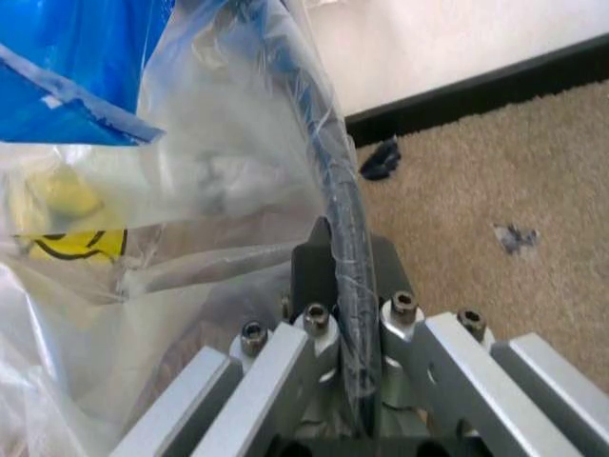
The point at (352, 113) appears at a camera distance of 46 centimeters.
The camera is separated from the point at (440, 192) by 42 centimeters.
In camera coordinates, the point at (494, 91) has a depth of 41 centimeters.
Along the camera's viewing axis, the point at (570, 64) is 38 centimeters out.
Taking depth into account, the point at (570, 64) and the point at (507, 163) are 11 centimeters apart.
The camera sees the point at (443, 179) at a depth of 42 centimeters.
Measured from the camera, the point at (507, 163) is 40 centimeters away.
